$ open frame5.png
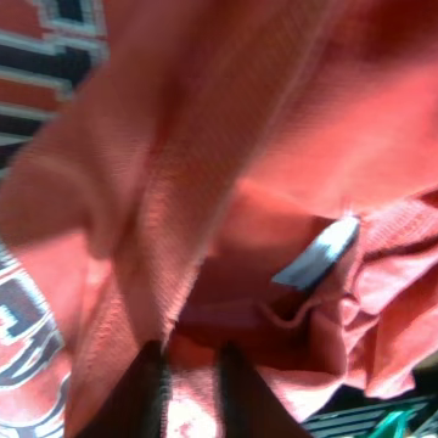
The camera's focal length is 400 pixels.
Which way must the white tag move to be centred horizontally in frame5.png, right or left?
Left
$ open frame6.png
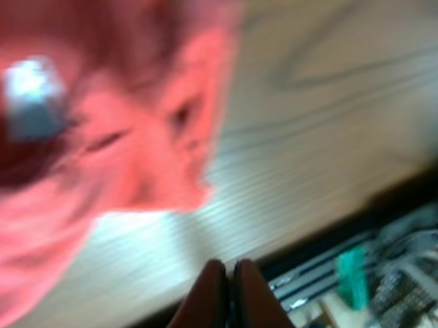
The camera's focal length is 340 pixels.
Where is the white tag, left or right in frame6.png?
Left
